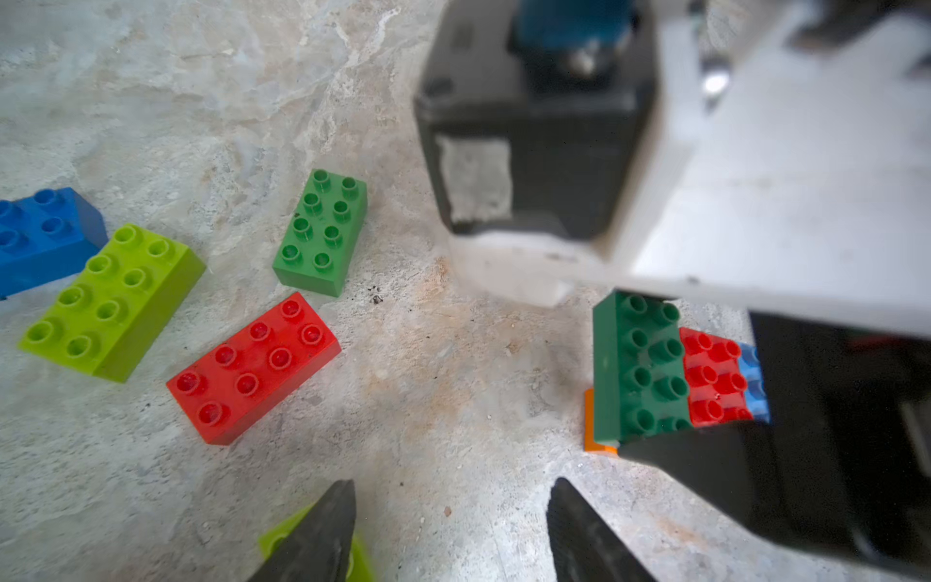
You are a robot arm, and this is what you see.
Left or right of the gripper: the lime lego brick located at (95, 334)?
Left
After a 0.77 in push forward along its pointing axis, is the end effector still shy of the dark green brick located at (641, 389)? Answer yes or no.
Yes
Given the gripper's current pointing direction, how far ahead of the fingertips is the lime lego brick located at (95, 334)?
2.1 in
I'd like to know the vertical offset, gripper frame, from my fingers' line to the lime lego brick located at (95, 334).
0.7 in up
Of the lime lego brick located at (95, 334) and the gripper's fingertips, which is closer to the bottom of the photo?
The gripper's fingertips
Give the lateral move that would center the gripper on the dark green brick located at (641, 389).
2.8 in to the right
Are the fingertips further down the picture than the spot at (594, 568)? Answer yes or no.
No
